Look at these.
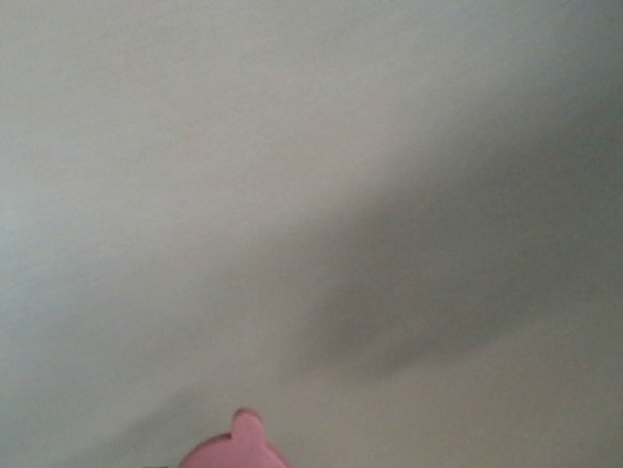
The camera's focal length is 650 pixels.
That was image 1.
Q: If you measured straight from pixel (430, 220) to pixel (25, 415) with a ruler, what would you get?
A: 15.2 cm.
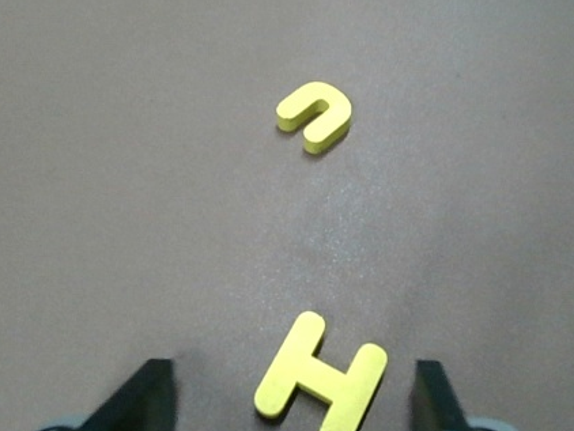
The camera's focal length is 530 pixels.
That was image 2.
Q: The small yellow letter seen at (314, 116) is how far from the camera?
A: 20.4 cm.
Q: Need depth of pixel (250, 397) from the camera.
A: 15.8 cm.
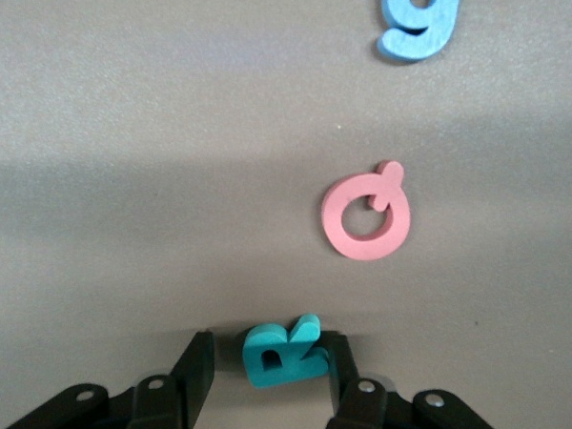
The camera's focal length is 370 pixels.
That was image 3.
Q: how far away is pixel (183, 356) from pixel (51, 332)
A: 6.5 cm.
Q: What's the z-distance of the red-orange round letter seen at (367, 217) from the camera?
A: 14.3 cm.
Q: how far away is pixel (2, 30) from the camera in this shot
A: 13.2 cm.
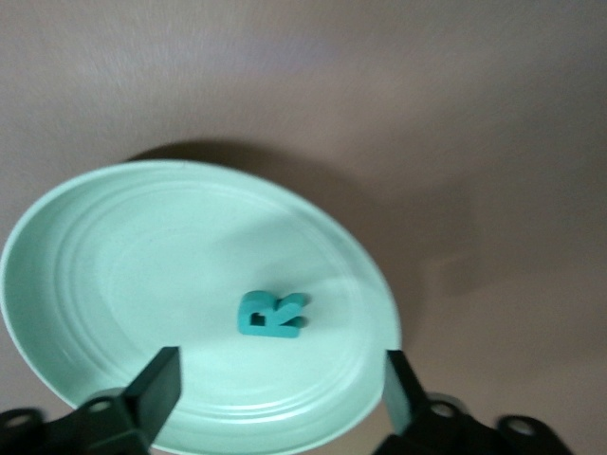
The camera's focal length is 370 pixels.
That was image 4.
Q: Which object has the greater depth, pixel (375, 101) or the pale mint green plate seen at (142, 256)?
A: The pale mint green plate seen at (142, 256).
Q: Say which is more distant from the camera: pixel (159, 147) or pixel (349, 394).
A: Pixel (349, 394).
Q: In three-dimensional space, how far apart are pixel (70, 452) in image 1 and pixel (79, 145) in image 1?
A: 10.6 cm.
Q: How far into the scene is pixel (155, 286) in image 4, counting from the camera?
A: 19.8 cm.
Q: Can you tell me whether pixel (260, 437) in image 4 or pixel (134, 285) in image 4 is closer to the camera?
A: Pixel (134, 285) in image 4.
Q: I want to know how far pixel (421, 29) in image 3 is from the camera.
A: 12.4 cm.
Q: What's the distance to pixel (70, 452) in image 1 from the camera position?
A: 21.7 cm.
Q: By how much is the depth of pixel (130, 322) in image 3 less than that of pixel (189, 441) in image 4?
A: 8.3 cm.
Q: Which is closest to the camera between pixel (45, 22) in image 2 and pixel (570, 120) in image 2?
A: Pixel (570, 120) in image 2.
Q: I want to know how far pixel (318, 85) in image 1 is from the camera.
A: 20.0 cm.
